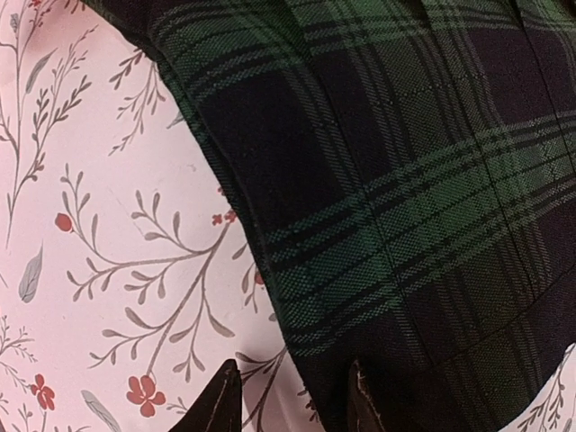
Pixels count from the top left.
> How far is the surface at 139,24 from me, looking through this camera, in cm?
The surface at 139,24 sits about 10.1 cm away.
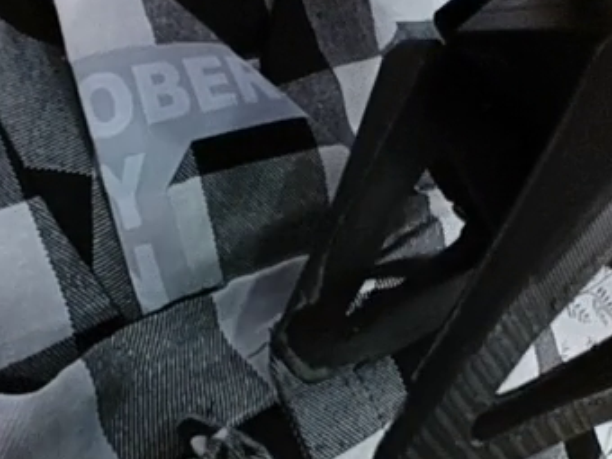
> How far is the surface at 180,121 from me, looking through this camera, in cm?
The surface at 180,121 sits about 15.0 cm away.
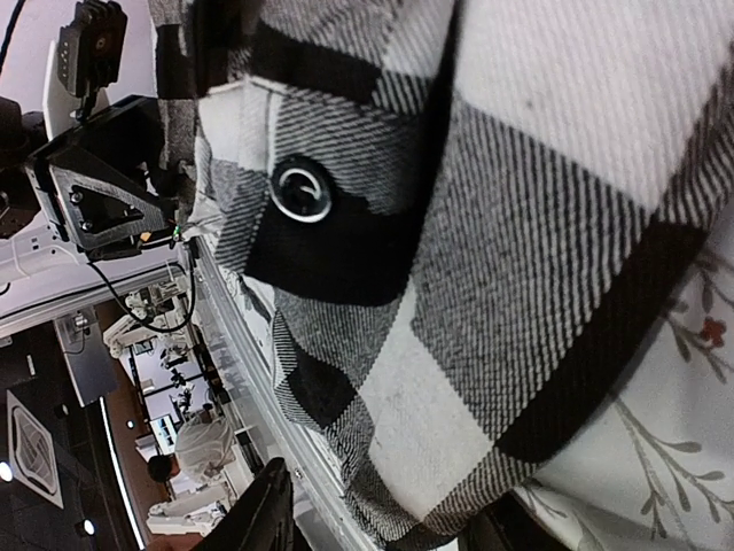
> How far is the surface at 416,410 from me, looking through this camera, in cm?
The surface at 416,410 sits about 6.5 cm away.
